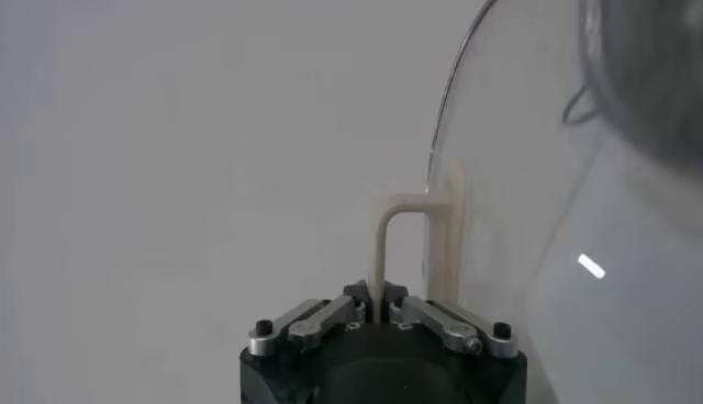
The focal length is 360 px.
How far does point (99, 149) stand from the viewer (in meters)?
0.430

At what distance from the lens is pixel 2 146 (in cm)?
44.4

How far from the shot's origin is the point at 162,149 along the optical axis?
41.9cm

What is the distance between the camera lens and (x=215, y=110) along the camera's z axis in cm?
41.3

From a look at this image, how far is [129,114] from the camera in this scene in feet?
1.406

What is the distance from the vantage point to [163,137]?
1.378 feet
